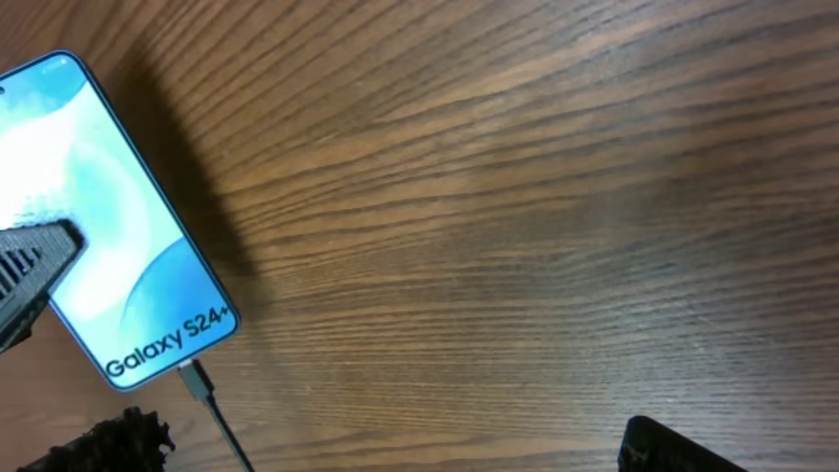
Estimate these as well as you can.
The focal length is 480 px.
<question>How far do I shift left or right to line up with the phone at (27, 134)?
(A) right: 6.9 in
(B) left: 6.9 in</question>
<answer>B</answer>
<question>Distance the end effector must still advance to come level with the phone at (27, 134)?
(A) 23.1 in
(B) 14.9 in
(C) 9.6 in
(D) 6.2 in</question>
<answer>D</answer>
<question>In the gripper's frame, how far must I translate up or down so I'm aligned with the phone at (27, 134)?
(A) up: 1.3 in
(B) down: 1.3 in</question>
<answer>A</answer>
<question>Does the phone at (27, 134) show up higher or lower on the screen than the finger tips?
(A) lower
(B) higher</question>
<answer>B</answer>
